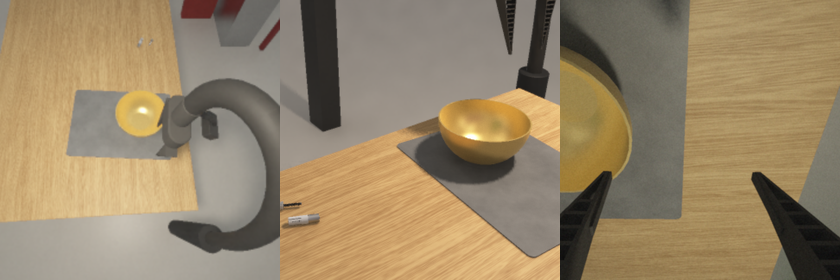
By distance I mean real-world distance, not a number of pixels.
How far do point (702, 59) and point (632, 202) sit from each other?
0.298m

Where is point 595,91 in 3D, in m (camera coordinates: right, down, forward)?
(-0.135, -0.063, 0.307)

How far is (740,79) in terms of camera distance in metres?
0.325

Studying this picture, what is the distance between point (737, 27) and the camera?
0.285m

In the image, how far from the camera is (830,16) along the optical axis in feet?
0.948

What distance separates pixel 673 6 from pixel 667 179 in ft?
0.884

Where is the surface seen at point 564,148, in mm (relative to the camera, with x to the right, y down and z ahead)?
(-193, 13, 334)

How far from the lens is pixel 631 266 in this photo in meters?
0.627

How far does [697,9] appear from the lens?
26.9 cm

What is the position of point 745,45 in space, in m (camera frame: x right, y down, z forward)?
(0.051, -0.111, 0.298)

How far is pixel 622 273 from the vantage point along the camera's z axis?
2.137 feet

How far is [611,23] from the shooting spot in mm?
264

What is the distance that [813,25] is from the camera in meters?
0.293

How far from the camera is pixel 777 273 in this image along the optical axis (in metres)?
2.153
